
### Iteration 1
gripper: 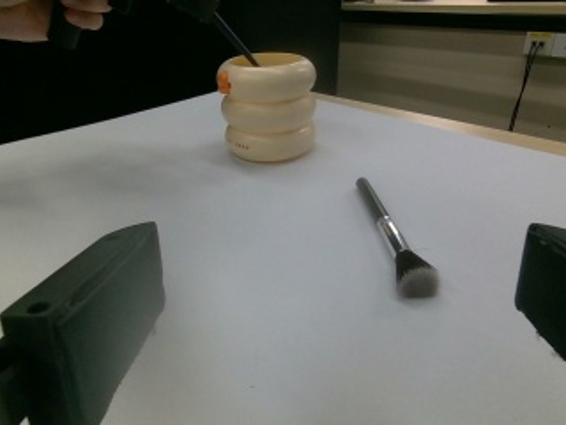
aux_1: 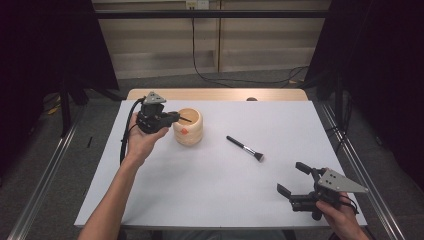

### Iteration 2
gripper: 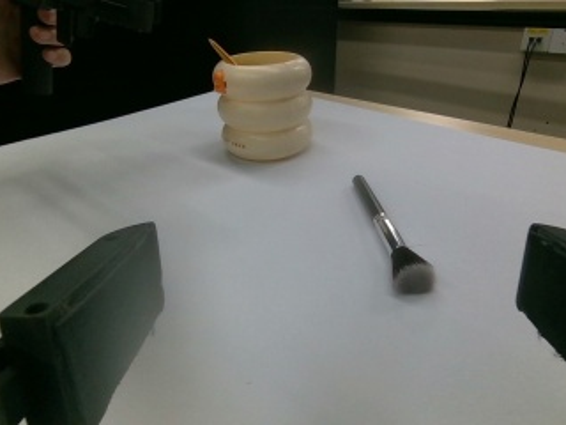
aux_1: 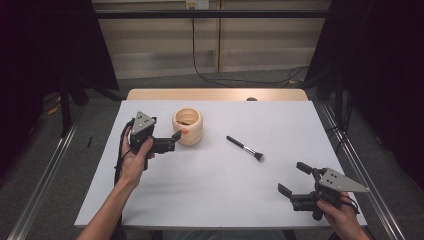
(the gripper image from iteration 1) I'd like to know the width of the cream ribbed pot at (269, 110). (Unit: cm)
9.8 cm

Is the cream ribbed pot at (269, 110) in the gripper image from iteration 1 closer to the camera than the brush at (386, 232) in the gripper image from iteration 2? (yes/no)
no

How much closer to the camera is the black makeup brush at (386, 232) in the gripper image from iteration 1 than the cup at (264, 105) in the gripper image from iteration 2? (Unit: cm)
10.0 cm

